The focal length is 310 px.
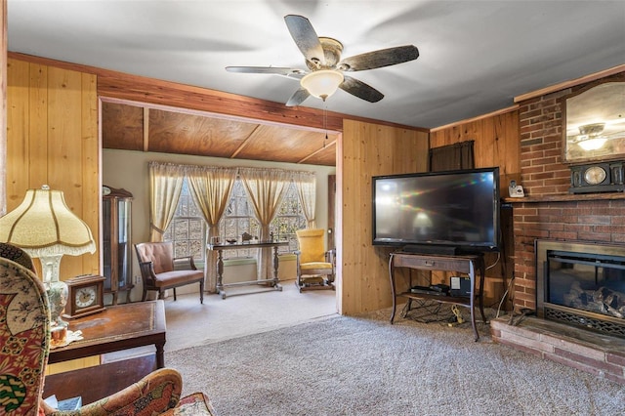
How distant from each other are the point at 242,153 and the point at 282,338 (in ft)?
10.6

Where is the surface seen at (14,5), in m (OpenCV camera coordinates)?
(-1.64, -1.11, 1.71)

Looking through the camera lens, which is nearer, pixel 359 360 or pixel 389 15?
pixel 389 15

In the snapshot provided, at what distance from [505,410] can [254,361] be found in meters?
1.77

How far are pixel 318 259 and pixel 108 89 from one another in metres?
3.82

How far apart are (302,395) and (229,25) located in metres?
2.42

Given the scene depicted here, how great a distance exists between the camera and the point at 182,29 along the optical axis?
1.96 metres

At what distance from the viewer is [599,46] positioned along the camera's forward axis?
2.20 m

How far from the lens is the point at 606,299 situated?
2.55 meters

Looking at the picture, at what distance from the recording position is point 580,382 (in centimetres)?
216

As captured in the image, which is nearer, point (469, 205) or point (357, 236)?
point (469, 205)

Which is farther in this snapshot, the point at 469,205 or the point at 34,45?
the point at 469,205

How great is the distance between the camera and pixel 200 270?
16.9 feet

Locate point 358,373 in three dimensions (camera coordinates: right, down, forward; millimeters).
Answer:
(349, 1245, 2344)

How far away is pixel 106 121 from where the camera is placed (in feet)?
12.0

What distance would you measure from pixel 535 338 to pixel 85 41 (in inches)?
159

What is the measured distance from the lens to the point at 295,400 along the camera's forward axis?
2016 mm

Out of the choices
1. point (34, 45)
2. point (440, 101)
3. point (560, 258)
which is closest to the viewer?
point (34, 45)

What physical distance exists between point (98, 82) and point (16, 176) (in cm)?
92

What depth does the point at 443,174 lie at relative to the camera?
3283mm

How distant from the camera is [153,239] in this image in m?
4.75

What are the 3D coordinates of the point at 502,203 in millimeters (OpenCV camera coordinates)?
(1962, -45, 3219)

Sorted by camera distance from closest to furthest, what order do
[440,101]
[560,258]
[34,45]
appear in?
[34,45], [560,258], [440,101]
